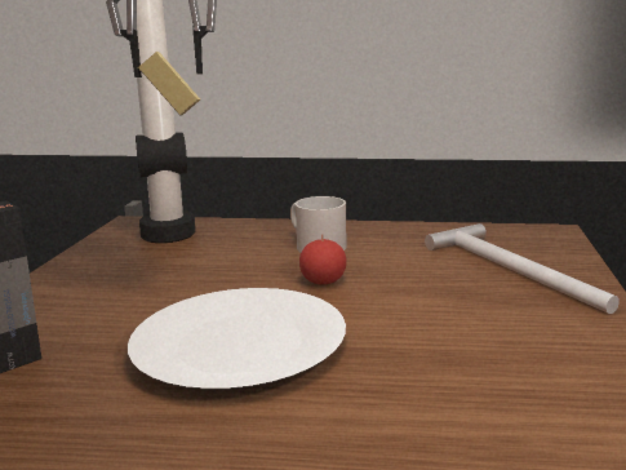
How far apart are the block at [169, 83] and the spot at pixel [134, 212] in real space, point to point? 188.8 centimeters.
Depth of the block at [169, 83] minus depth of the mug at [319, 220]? -22.7 centimeters.
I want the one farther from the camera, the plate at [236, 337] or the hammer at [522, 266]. The hammer.
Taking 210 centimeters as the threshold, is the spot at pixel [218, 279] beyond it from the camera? No.
